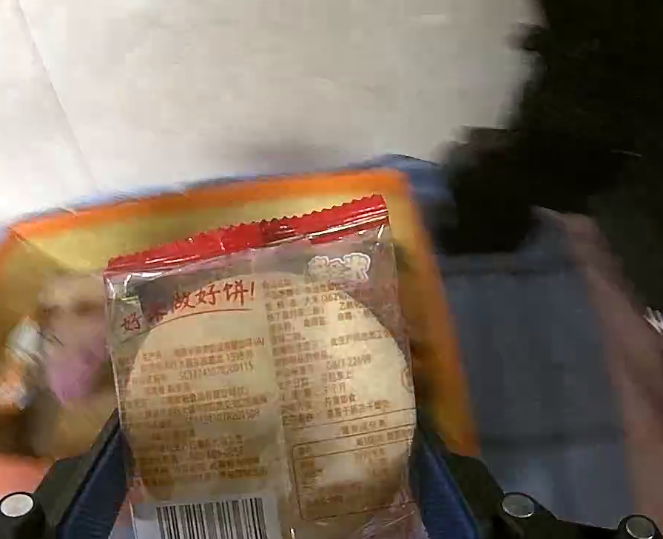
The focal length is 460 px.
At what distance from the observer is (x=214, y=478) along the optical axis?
10.3cm

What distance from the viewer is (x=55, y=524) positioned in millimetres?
63

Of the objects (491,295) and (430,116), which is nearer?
(491,295)

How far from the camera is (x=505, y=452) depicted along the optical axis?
0.944 ft

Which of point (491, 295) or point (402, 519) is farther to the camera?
point (491, 295)

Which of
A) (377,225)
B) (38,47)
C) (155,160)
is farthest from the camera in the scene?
(155,160)

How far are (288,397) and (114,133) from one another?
17.62 inches

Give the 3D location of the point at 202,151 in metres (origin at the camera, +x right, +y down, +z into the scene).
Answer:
(-0.139, -0.131, 0.476)

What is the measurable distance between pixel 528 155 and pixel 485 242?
0.303 feet

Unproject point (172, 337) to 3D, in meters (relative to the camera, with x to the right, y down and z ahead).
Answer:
(-0.042, 0.018, 0.114)

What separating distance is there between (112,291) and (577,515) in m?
0.314

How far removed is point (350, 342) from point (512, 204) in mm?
336

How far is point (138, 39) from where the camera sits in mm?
376

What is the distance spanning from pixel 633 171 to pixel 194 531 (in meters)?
0.412

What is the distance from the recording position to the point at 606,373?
1.052 feet

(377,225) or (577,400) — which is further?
(577,400)

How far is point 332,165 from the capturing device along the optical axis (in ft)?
1.631

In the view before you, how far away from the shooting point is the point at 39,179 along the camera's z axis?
478mm

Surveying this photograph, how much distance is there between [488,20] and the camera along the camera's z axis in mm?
380

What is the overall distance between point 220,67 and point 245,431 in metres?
0.396

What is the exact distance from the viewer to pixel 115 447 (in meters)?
0.096

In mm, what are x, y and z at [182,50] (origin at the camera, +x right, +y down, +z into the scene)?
(-139, -216, 391)

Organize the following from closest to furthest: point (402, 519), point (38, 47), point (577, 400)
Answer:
point (402, 519) → point (577, 400) → point (38, 47)
